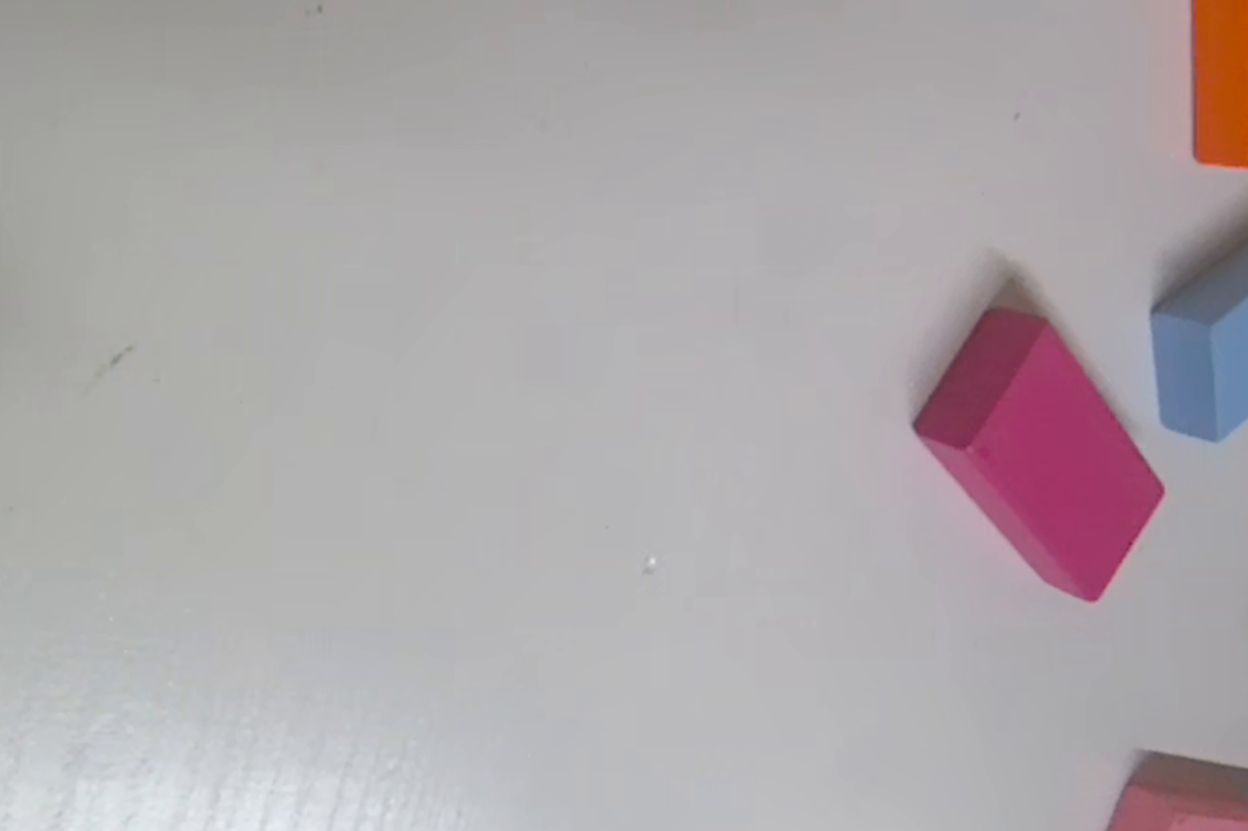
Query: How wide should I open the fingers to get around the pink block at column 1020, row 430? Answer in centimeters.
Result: 3.3 cm
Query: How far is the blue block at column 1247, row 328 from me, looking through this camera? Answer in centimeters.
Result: 26.9 cm
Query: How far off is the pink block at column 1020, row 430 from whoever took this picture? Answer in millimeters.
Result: 242 mm
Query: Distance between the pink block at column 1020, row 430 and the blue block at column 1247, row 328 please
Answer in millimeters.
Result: 67 mm
